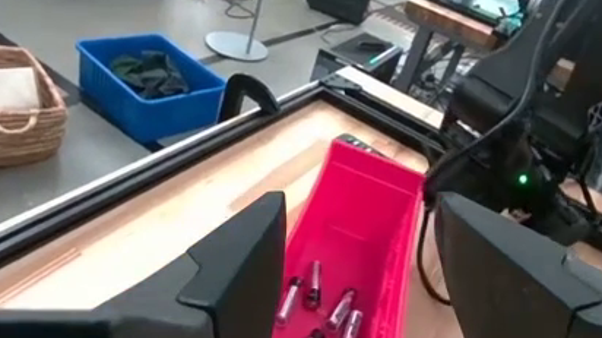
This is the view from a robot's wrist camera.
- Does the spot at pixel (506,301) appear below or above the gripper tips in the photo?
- below
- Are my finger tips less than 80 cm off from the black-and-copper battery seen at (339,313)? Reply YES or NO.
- YES
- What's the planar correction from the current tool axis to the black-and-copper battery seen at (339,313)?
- right by 0.3 cm / down by 24.1 cm
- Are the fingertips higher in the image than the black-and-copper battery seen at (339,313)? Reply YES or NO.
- YES
